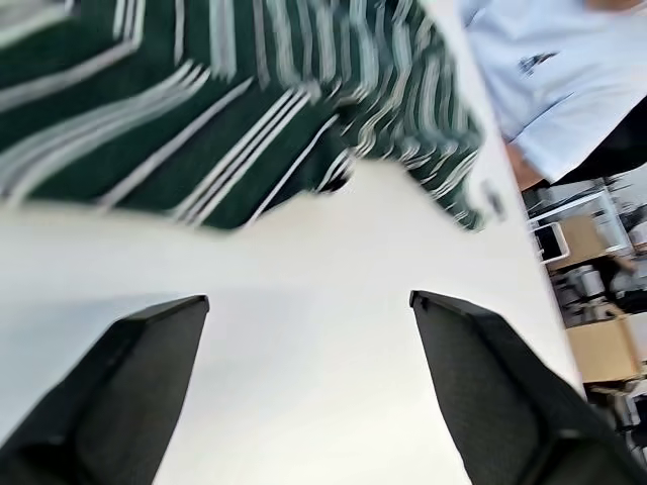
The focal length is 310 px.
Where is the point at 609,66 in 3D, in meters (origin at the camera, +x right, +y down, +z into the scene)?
(0.556, -0.384, 0.576)

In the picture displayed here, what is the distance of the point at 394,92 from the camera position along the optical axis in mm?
236

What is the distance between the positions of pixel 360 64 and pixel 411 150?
0.233ft

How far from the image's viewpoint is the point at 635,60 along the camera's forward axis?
1.796ft

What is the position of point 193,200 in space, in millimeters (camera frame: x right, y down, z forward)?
(-47, -24, 115)

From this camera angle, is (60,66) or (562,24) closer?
(60,66)

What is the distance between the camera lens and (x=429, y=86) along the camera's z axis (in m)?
0.280

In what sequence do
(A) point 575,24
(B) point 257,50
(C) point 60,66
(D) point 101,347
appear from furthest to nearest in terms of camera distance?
(A) point 575,24 → (B) point 257,50 → (C) point 60,66 → (D) point 101,347

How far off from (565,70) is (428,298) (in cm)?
80.3

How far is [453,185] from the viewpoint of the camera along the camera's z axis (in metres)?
0.285

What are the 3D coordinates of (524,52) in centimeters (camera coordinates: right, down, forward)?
(43.2, -45.2, 64.5)

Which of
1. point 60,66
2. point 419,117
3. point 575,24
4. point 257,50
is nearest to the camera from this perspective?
point 60,66

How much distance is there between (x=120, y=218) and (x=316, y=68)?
141 millimetres

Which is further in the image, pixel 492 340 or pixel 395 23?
pixel 395 23

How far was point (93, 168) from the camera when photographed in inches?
3.90

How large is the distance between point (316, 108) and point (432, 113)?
160 mm

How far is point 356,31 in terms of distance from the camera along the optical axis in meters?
0.221

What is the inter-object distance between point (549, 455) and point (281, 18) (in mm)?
214

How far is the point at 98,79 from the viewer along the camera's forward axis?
104 mm

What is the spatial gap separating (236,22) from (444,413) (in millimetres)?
182

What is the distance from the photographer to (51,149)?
0.093 meters

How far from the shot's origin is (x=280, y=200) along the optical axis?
139 mm

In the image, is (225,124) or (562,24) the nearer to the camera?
(225,124)
